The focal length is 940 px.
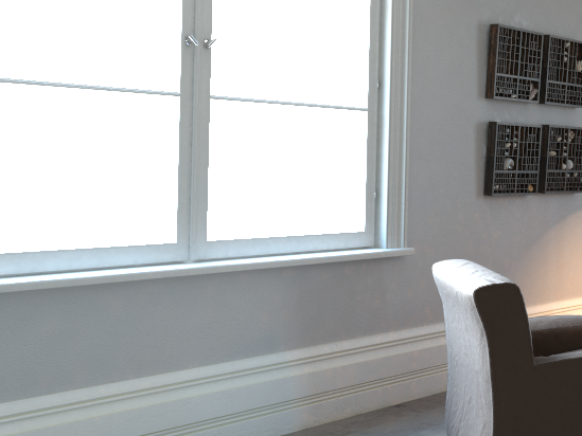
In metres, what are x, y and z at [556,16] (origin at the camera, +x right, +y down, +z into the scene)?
(1.63, -1.24, 5.62)

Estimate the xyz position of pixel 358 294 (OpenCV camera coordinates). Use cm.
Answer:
(33, 37, 454)

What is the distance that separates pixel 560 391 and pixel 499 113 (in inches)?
90.5

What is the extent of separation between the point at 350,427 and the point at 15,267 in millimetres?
1738

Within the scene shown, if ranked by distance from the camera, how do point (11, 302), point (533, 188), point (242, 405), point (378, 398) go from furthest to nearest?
point (533, 188) → point (378, 398) → point (242, 405) → point (11, 302)

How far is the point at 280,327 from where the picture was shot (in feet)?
13.8

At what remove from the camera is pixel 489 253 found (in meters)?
5.27

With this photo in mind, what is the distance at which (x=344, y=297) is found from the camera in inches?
176

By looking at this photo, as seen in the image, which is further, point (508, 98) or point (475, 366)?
point (508, 98)

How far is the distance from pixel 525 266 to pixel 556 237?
37cm

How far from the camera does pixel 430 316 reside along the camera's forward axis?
4931mm

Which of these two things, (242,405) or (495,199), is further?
(495,199)

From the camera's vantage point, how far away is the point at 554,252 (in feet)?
18.9

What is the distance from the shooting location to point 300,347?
4.29 metres

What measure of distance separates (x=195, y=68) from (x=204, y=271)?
32.3 inches

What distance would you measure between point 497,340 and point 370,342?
133 cm

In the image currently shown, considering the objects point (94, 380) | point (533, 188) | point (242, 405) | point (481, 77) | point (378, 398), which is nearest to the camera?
point (94, 380)

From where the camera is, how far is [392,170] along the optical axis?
463 cm

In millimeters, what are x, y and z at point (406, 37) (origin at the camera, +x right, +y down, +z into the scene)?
(575, -900, 4616)

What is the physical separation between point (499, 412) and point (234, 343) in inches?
47.4

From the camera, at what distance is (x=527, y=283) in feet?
18.2

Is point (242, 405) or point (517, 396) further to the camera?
point (242, 405)

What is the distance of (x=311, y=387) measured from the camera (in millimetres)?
4287
